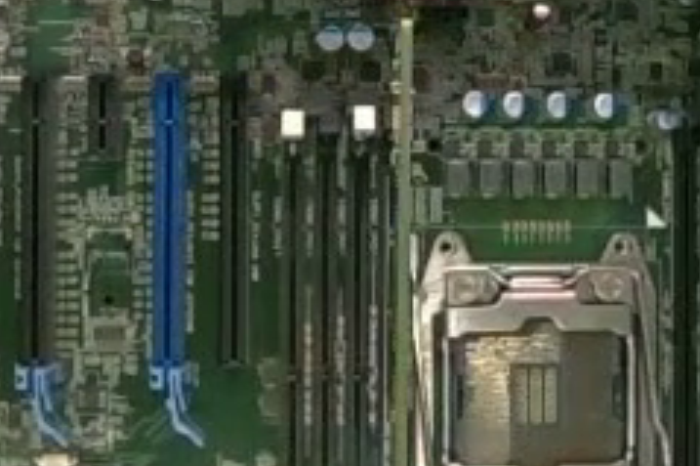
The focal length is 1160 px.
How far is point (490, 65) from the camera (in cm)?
36.8
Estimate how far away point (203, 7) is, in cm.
36.6
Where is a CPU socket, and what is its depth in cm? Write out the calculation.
Pixel: (540, 435)
Edge pixels: (420, 397), (657, 397)
Apparent size = 657 - 420 = 237 px
Actual size ≈ 7.5 cm
Depth = focal length * actual size / apparent size = 1160 * 7.5 / 237 = 36.7 cm
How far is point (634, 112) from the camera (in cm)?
37.0
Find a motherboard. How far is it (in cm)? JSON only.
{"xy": [262, 282], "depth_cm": 36.4}
